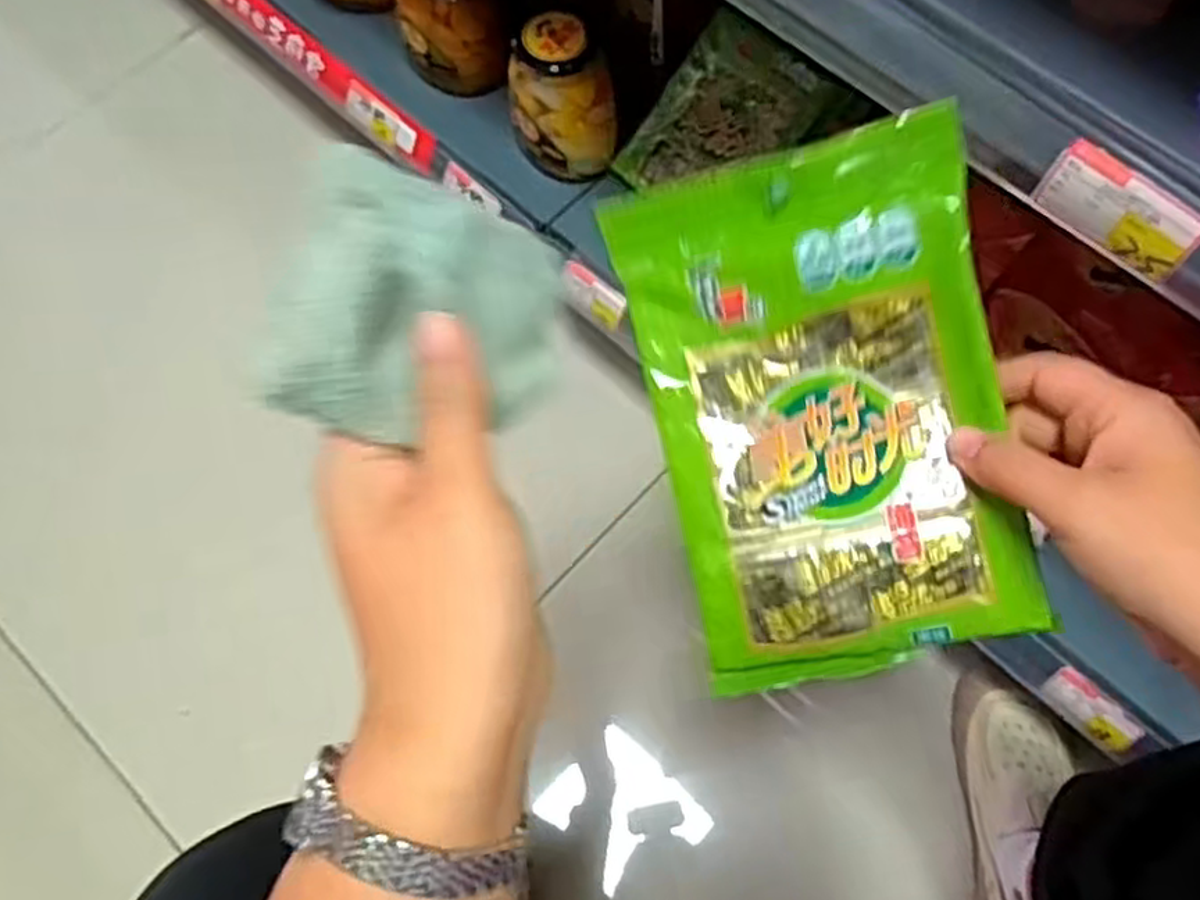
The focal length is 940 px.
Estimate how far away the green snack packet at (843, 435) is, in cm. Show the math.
Edges: (775, 153), (899, 661)
Physical span ~ 20.9 cm
Apparent span = sqrt((899 - 775)**2 + (661 - 153)**2) = 523 px
Distance from the camera = focal length * physical span / apparent span = 940 * 20.9 / 523 = 37.6 cm
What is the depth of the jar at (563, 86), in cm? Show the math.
Edges: (550, 10), (573, 182)
Physical span ~ 15.1 cm
Apparent span = sqrt((573 - 550)**2 + (182 - 10)**2) = 174 px
Distance from the camera = focal length * physical span / apparent span = 940 * 15.1 / 174 = 81.6 cm
